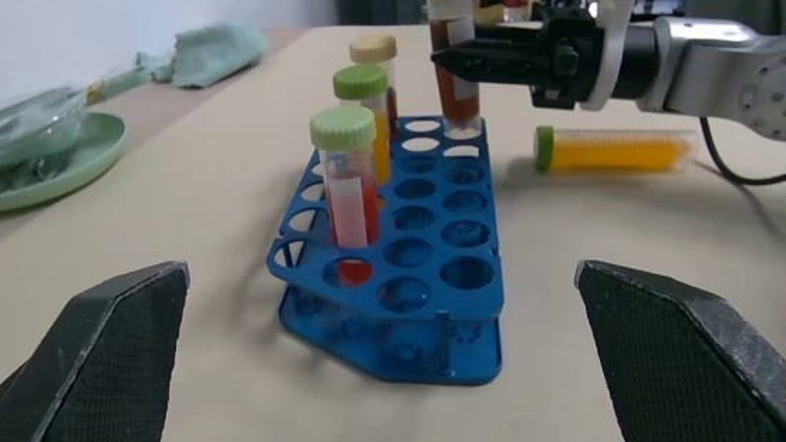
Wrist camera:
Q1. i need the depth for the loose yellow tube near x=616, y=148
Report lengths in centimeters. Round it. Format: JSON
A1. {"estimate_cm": 43}

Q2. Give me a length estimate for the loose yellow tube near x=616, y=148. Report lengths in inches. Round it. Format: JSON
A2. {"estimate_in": 4}

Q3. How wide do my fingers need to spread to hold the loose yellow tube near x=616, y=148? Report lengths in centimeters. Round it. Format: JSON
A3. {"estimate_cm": 3}

